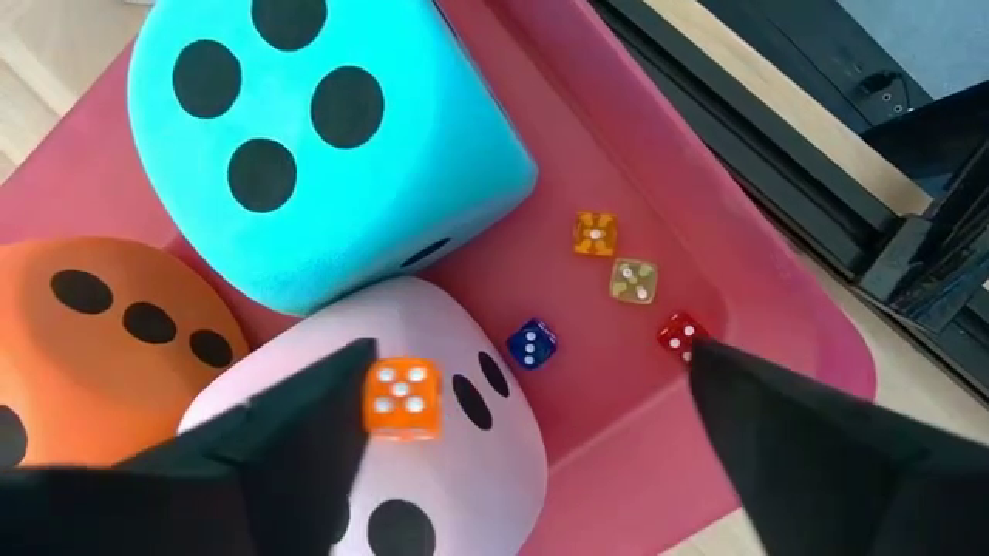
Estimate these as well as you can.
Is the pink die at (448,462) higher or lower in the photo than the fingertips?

lower

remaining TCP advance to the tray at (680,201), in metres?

0.067 metres

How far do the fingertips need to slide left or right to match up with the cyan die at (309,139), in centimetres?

left 5.1 centimetres

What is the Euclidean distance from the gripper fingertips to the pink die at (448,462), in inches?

1.4 inches

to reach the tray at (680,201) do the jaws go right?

yes

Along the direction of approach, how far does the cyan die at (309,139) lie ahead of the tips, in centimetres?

1.8 centimetres

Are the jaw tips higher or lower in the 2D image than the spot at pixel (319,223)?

lower

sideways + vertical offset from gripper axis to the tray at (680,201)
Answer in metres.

right 0.051 metres, up 0.021 metres

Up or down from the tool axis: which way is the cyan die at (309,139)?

up

